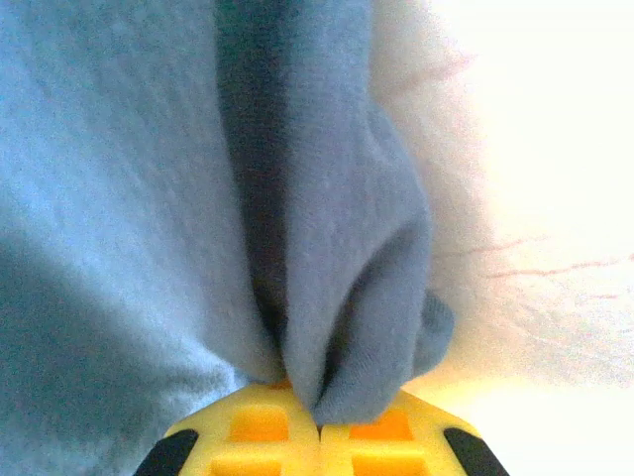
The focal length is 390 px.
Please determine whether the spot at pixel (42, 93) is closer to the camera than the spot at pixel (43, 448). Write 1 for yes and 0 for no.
1
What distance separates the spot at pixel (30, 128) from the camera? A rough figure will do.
That's 72 mm.
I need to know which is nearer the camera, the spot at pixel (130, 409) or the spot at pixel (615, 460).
It's the spot at pixel (615, 460).
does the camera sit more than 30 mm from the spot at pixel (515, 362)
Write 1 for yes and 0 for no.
1
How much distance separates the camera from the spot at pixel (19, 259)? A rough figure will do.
Depth: 84 mm.
